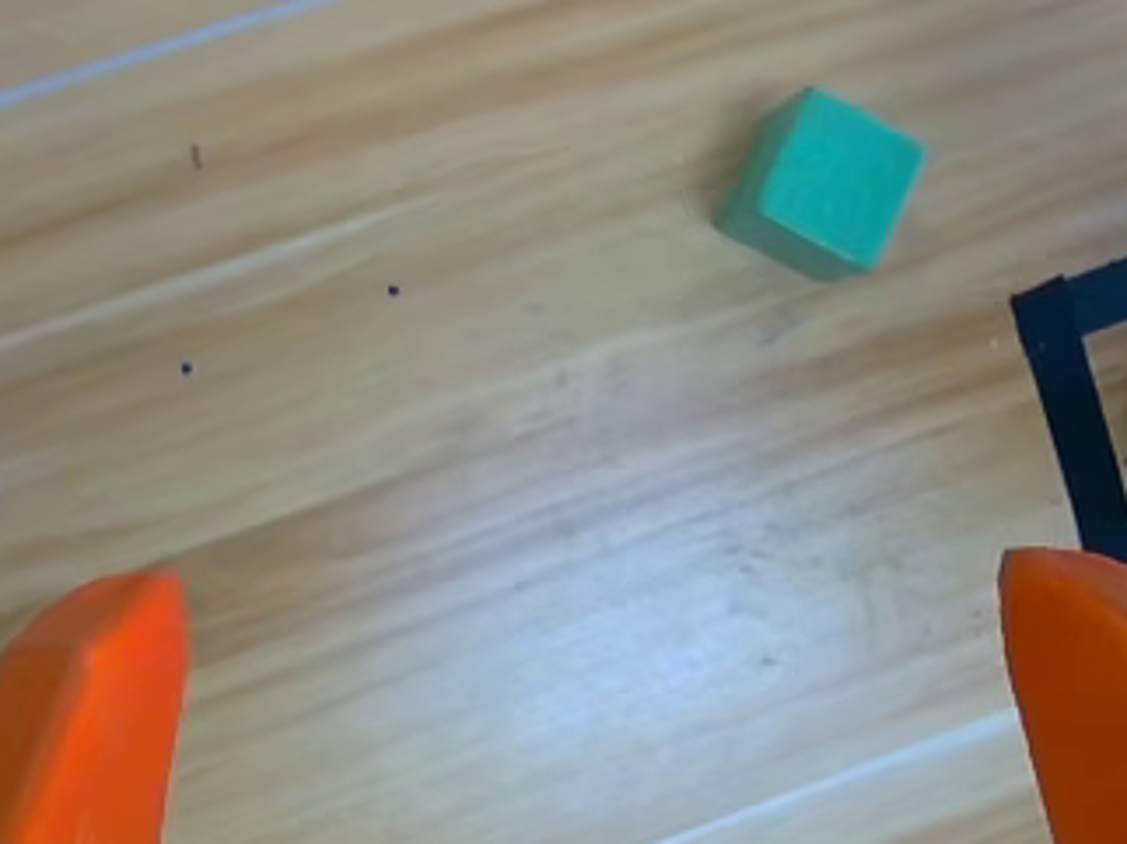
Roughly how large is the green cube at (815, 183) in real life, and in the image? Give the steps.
Real size ~ 5.1 cm
Opposite edges: (777, 261), (855, 105)
Size in the image = sqrt((855 - 777)**2 + (261 - 105)**2) = 174 px
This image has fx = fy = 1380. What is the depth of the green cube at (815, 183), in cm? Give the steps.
Depth = focal length * real size / size in the image = 1380 * 5.1 / 174 = 40.4 cm
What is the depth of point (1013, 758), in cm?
46.2
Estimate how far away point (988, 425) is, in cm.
45.0
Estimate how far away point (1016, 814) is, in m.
0.464
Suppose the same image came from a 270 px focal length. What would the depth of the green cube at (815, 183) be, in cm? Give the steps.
Depth = focal length * real size / size in the image = 270 * 5.1 / 174 = 7.9 cm
